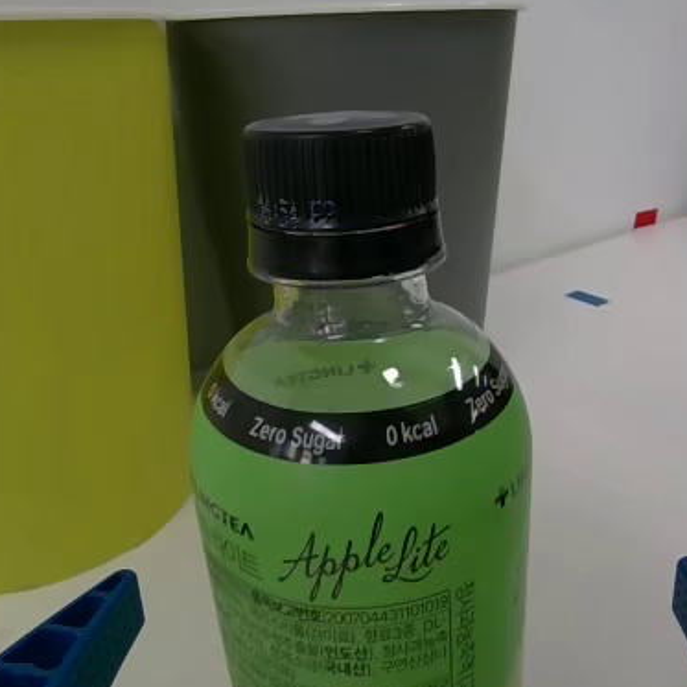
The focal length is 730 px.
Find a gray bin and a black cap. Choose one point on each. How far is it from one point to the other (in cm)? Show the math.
Gray bin: at (463, 70), depth ≈ 35.6 cm
Black cap: at (347, 194), depth ≈ 10.4 cm
Offset across the image ≈ 13.0 cm
Depth offset = 35.6 - 10.4 = 25.2 cm
Distance = sqrt(offset across the image^2 + depth offset^2) = sqrt(13.0^2 + 25.2^2) = 28.4 cm
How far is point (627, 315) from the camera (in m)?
0.58
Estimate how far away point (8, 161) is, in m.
0.24
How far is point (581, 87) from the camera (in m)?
0.68
